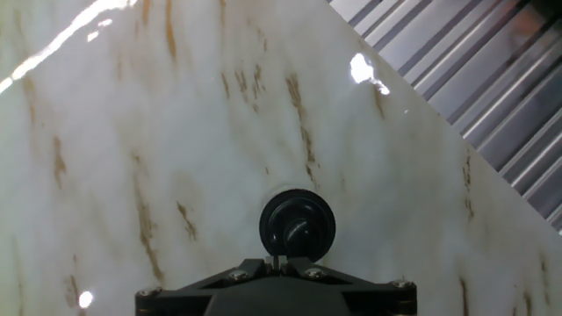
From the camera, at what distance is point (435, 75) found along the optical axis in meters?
0.455

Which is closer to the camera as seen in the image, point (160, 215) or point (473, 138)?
point (160, 215)

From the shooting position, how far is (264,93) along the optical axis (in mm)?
439

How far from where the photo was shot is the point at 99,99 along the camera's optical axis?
0.426 metres

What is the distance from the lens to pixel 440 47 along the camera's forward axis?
0.456 metres

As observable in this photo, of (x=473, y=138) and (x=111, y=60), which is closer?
(x=111, y=60)

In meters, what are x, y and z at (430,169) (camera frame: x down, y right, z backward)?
(0.017, 0.166, -0.449)

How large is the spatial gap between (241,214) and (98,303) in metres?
0.175

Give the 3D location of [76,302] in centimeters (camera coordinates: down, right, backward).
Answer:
(15.6, -21.8, -42.0)

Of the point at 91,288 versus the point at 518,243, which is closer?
the point at 91,288

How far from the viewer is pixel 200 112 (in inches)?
17.05

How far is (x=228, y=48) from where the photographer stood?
17.21 inches

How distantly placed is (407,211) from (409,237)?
0.093 ft

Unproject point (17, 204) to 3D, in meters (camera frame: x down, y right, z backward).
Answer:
(0.052, -0.280, -0.418)

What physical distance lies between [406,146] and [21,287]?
440 millimetres

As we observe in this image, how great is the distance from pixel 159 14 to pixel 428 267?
407 mm

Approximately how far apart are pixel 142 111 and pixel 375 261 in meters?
0.303

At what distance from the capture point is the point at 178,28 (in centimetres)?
43.4

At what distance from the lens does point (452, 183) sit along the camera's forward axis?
45.0 cm

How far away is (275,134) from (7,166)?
0.284 meters

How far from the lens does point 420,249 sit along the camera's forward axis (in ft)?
1.461
